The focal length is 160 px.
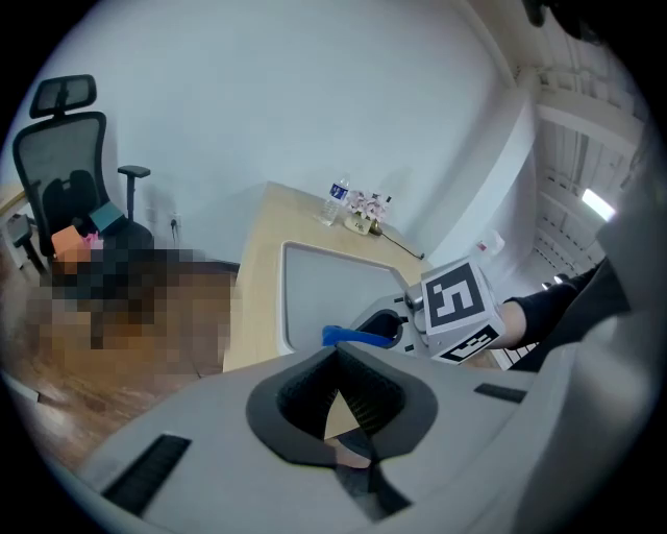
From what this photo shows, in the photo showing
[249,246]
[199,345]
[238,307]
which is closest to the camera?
[238,307]

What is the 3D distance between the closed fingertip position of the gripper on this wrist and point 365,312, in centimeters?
12.4

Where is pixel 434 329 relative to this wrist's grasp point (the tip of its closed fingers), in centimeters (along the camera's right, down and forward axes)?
(7.8, 0.3, 1.0)

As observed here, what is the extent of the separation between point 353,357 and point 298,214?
0.587 m

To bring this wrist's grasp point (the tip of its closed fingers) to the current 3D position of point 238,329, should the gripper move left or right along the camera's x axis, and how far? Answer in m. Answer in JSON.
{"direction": "left", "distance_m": 0.145}

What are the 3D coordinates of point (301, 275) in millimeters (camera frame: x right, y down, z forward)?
(-71, 23, 315)

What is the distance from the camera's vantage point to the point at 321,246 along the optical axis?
18.65 inches

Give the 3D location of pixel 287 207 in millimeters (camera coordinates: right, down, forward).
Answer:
(-198, -231, 595)

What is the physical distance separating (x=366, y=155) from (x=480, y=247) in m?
1.627

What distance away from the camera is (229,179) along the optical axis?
71.1 cm

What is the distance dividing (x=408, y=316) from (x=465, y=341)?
0.272 ft

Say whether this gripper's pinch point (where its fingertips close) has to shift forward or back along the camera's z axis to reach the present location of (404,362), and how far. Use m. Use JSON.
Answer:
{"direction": "back", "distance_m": 0.037}

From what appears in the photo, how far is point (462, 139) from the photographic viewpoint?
0.834 meters

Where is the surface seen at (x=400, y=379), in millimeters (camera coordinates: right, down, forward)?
(28, 51, 58)

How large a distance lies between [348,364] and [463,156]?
5.439 ft

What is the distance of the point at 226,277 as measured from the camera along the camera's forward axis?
1.047 m

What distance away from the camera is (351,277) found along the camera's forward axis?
1.285 ft

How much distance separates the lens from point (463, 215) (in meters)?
1.047

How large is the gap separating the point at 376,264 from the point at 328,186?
0.653 metres

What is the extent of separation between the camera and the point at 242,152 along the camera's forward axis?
2.118 ft

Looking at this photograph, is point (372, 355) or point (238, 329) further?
point (238, 329)

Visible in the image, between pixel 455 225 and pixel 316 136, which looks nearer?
pixel 316 136

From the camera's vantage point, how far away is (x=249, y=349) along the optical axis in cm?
17.7

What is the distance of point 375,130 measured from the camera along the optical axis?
742mm

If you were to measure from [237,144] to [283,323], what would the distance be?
3.007ft

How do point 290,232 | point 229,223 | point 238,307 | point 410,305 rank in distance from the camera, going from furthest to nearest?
1. point 229,223
2. point 290,232
3. point 238,307
4. point 410,305

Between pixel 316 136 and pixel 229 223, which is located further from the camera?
pixel 229 223
